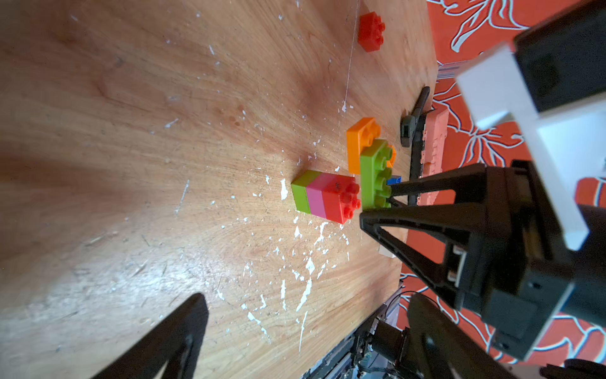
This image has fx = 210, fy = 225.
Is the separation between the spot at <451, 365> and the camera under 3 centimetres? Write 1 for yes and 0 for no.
0
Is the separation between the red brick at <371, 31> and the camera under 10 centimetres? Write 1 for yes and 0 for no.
0
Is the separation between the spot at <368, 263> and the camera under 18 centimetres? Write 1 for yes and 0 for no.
0
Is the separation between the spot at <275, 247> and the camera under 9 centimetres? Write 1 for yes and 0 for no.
0
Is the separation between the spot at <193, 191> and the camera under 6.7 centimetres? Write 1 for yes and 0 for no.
0
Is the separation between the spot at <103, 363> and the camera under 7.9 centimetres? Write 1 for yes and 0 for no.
0
